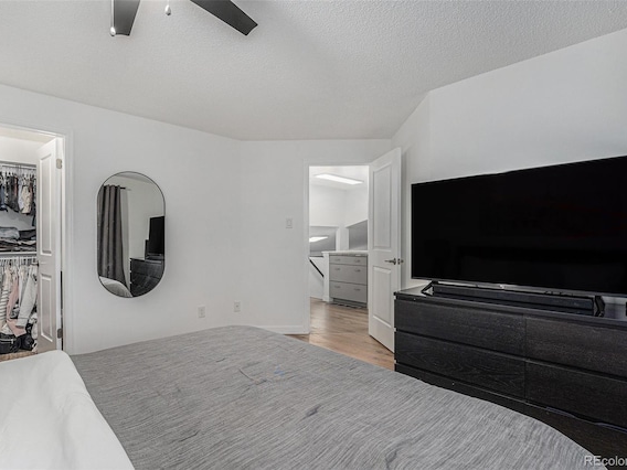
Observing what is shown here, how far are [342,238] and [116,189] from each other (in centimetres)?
479

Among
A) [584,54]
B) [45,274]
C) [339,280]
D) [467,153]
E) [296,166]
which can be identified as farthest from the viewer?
[339,280]

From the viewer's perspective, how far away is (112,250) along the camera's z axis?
3.03m

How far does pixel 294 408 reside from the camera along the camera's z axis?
105cm

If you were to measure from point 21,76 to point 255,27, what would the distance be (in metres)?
1.88

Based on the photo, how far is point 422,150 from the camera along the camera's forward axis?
2995mm

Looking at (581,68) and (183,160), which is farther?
(183,160)

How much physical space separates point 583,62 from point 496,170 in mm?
749

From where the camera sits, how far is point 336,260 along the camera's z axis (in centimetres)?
607

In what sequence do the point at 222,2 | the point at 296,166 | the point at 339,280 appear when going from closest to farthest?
1. the point at 222,2
2. the point at 296,166
3. the point at 339,280

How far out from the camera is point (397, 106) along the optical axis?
3055 millimetres

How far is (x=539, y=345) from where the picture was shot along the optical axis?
175 centimetres

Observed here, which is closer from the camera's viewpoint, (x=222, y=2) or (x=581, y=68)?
(x=222, y=2)

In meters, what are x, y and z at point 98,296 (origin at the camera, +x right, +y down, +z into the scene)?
(-1.88, 0.54, 2.97)

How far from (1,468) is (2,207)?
3.60 m

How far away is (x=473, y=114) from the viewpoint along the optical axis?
2573mm

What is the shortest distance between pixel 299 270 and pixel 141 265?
5.56 feet

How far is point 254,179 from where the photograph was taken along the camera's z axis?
13.4 feet

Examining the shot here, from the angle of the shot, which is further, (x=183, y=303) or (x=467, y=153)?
(x=183, y=303)

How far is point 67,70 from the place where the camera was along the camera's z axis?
2309 mm

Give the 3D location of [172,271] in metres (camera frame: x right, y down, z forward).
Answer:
(-1.44, 0.38, 3.50)

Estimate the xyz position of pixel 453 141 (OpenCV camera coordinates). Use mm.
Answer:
(1059, -710, 2675)

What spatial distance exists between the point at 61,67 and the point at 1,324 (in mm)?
2456
